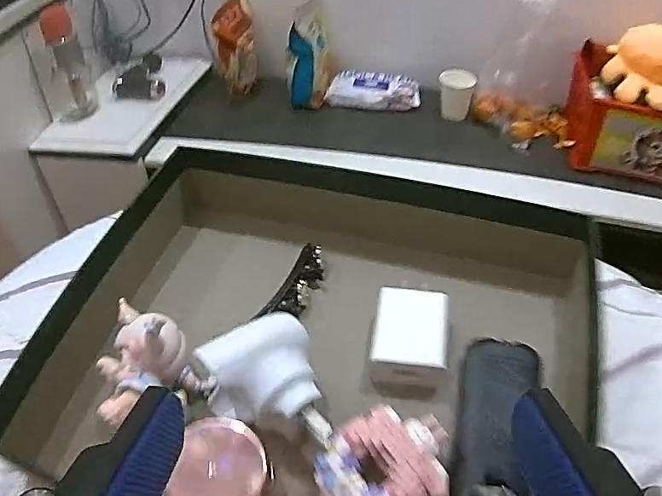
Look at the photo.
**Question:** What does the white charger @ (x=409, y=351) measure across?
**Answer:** about 0.040 metres

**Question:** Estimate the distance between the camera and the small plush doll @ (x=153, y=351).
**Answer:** about 0.251 metres

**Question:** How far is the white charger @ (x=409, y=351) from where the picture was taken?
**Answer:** about 0.272 metres

